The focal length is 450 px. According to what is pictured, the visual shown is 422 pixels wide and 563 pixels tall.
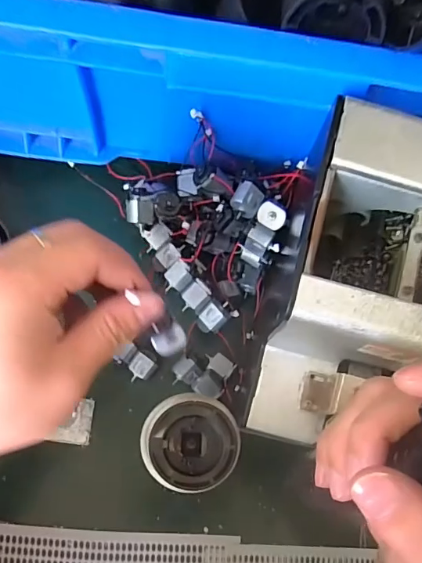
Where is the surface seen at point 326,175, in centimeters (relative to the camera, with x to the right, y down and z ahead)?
(6.1, -4.9, 25.7)

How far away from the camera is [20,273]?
19.0 cm

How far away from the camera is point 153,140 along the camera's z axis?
1.212ft

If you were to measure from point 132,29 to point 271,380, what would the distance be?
203 mm

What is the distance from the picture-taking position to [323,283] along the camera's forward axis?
0.755ft

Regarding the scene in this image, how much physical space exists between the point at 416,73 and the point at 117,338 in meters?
0.21

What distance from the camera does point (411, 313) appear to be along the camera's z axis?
22.9 cm

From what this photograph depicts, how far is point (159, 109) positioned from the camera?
347 mm

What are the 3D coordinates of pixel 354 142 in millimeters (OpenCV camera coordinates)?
(73, -64, 255)

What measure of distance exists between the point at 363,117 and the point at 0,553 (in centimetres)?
36.7

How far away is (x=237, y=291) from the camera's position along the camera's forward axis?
363mm

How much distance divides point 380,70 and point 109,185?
20.8cm

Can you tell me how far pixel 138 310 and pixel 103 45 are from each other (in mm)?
150

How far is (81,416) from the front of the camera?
1.096 feet

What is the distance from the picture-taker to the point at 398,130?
0.26 metres

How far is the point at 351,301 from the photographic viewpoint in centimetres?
22.9

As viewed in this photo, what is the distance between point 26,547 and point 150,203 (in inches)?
10.70

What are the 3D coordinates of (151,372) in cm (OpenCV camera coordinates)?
(-4.5, 7.4, 34.1)
